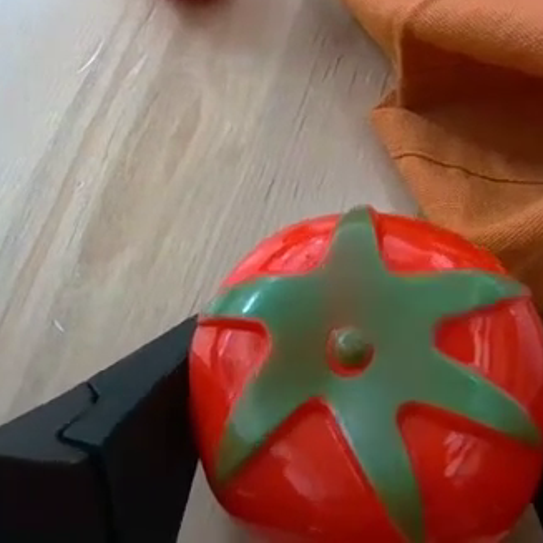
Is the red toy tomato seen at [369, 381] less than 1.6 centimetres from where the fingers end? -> No
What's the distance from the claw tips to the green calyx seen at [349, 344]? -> 3.9 centimetres
